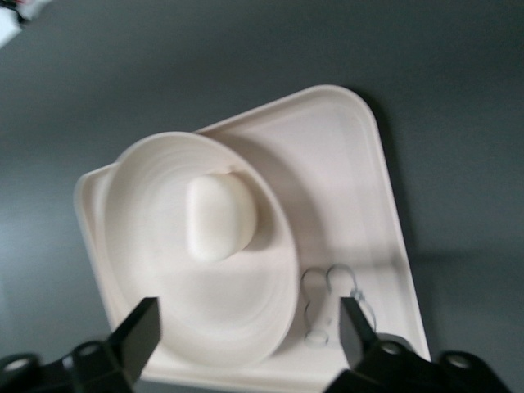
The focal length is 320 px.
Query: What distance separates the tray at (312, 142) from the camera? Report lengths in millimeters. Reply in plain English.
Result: Along the camera's viewing axis, the tray at (312, 142) is 219 mm out.
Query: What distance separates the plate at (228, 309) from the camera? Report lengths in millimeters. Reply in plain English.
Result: Along the camera's viewing axis, the plate at (228, 309) is 273 mm out.
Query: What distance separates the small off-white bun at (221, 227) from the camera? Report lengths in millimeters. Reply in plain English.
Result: Along the camera's viewing axis, the small off-white bun at (221, 227) is 220 mm out.
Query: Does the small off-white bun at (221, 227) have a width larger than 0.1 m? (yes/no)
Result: no
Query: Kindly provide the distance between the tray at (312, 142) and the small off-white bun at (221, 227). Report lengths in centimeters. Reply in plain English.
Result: The tray at (312, 142) and the small off-white bun at (221, 227) sit about 8.6 cm from each other.
